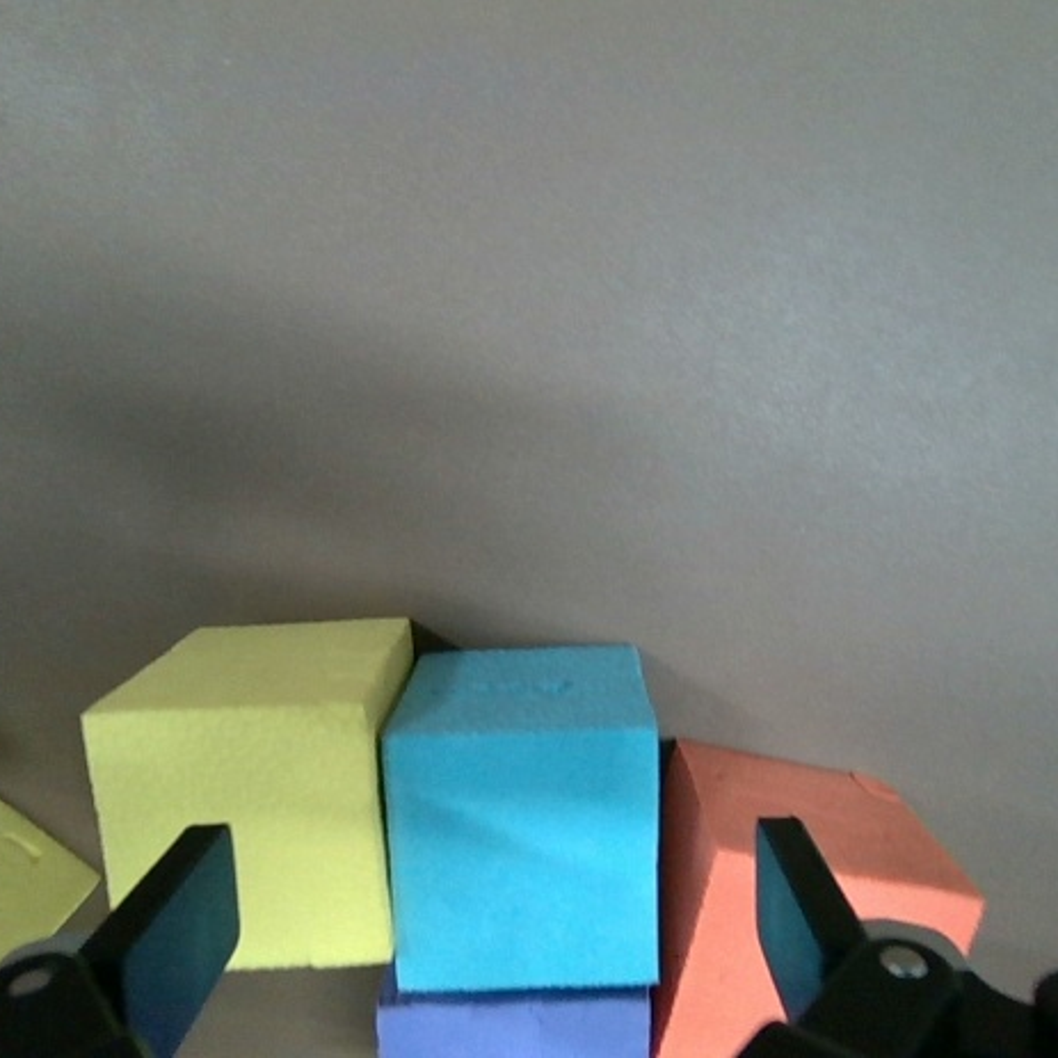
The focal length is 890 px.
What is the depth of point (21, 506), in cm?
23.7
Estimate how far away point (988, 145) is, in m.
0.22
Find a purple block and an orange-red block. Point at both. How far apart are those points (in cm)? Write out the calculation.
Purple block: at (510, 1024), depth ~ 19.8 cm
Orange-red block: at (718, 926), depth ~ 19.4 cm
Gap in the image plane ~ 5.2 cm
Depth gap = 19.8 - 19.4 = 0.4 cm
Total distance = sqrt(gap in the image plane**2 + depth gap**2) = sqrt(5.2**2 + 0.4**2) = 5.2 cm
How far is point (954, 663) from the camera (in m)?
0.24
